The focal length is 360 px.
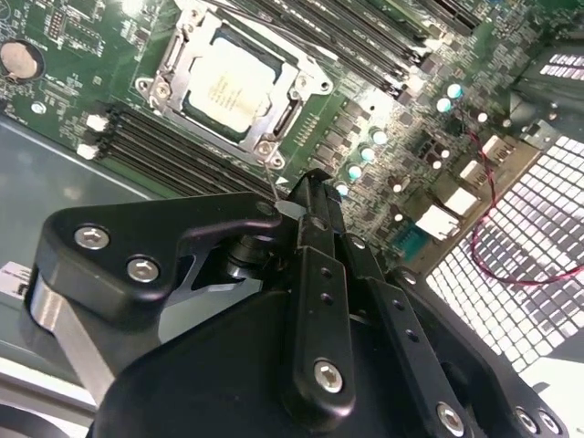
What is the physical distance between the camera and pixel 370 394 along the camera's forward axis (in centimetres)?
7.2

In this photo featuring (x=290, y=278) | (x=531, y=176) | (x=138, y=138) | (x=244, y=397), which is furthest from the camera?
(x=138, y=138)

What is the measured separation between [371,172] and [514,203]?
0.09 meters

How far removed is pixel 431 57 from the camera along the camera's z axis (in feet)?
0.64

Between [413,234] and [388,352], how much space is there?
188 millimetres

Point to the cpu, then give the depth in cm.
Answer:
[228,88], 21.3 cm

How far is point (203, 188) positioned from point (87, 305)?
0.607 ft

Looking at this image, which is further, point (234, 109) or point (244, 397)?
point (234, 109)

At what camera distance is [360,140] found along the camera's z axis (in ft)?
0.77

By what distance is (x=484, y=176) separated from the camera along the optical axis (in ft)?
0.75

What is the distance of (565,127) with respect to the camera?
191 millimetres

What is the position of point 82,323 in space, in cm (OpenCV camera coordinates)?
(-3.9, 2.0, 6.7)

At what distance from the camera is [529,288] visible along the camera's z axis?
0.17m

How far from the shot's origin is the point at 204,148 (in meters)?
0.24

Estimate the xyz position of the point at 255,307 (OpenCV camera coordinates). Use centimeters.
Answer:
(-0.8, 2.1, 8.3)

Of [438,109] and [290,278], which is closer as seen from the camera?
[290,278]

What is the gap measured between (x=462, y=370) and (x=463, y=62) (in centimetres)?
18.4

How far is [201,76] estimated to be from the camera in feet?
0.69
